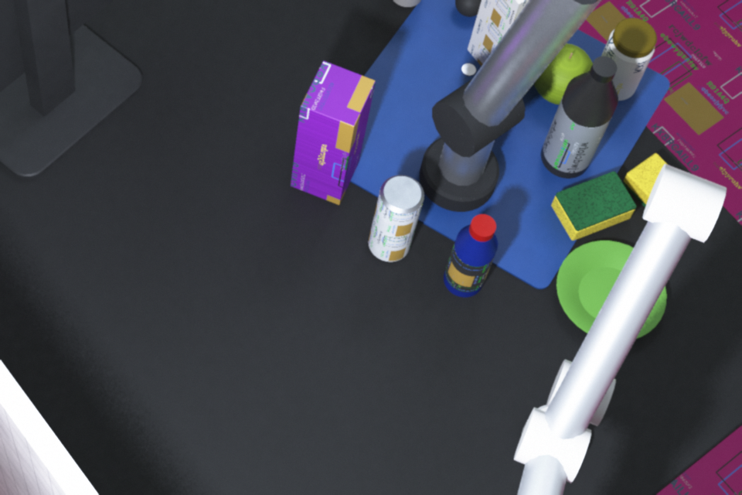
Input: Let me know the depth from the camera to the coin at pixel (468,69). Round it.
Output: 203 cm or so.
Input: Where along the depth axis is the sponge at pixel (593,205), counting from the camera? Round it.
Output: Estimated at 192 cm.
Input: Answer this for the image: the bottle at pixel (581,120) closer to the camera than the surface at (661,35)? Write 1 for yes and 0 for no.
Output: 1
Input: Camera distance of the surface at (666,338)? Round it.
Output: Roughly 188 cm.
